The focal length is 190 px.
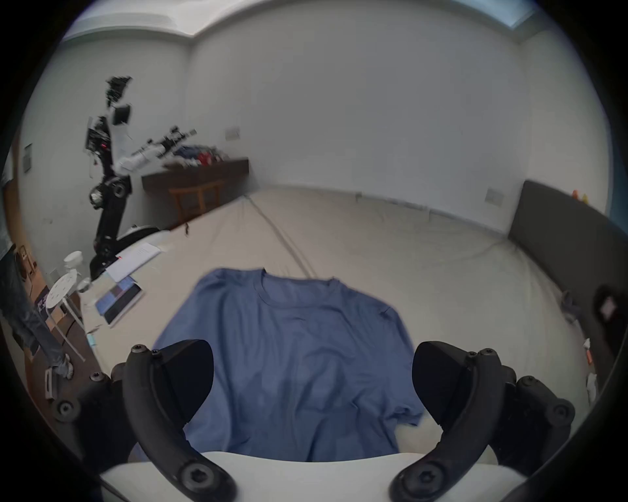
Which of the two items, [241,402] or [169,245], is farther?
[169,245]

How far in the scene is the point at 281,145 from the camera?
4.279ft

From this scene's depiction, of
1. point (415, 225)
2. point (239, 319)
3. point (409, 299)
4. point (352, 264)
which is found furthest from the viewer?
point (415, 225)

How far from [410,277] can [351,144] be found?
103.3 centimetres

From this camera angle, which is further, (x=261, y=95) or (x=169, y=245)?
(x=261, y=95)

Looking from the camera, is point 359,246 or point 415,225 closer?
point 359,246

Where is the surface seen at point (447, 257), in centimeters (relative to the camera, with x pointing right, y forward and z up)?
(56.8, 66.3, -2.4)

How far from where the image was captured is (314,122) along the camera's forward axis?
1.146 m

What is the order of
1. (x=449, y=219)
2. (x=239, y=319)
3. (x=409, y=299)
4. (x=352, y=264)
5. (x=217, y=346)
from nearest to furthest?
(x=217, y=346), (x=239, y=319), (x=409, y=299), (x=352, y=264), (x=449, y=219)

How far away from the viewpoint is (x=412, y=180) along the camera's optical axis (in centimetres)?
111.7

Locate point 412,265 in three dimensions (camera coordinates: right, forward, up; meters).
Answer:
(0.343, 0.595, -0.047)

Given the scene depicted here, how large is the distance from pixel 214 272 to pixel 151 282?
0.720ft

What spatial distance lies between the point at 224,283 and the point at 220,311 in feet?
0.301

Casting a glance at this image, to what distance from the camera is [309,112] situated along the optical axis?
111.5cm

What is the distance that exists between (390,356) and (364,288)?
0.205m

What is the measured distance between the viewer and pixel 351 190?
1303mm

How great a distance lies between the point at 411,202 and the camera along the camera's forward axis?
1.193 meters

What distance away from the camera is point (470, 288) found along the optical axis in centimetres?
49.0

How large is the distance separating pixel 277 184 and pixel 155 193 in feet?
3.847

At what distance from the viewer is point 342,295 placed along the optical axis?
1.410 feet

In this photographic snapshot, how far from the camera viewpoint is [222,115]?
4.238ft

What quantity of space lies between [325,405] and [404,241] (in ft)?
2.340

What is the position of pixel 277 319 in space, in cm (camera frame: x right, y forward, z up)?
(-7.8, 36.8, -14.1)
